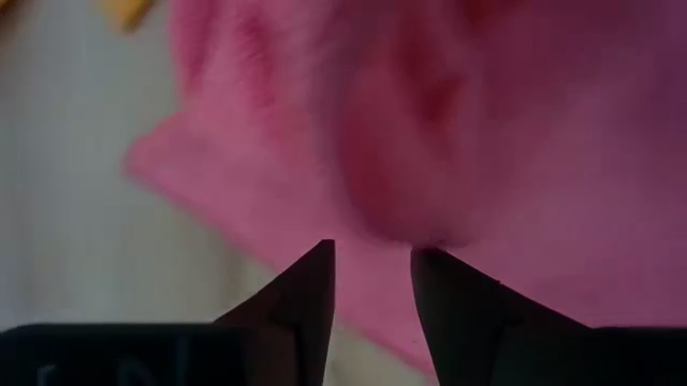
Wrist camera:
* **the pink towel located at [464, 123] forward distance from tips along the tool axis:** 4.4 centimetres
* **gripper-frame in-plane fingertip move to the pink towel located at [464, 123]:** 3.7 centimetres to the right, 3.5 centimetres up
